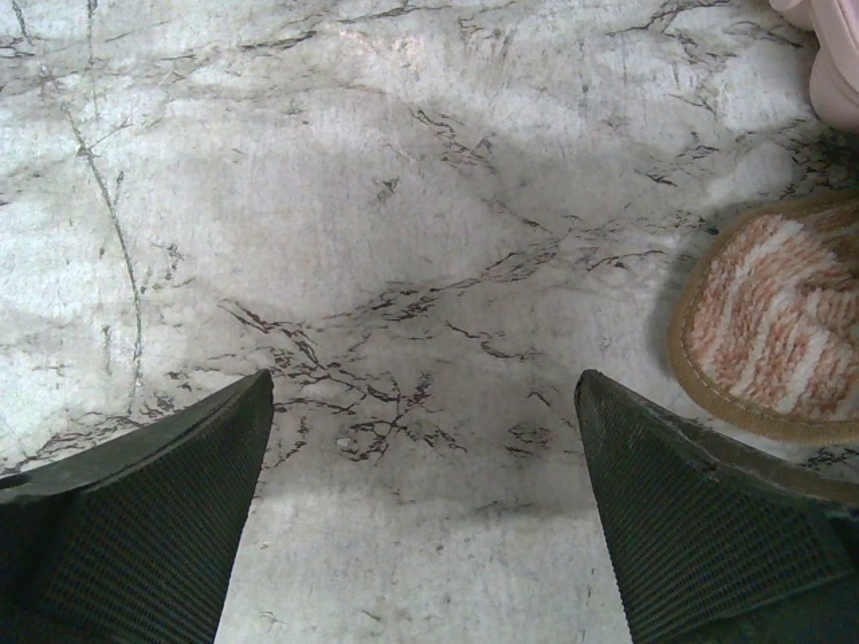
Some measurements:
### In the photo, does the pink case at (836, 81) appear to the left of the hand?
No

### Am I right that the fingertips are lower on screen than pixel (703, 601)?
No

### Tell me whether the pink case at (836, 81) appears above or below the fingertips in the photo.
Above

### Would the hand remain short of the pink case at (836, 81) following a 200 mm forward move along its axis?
No

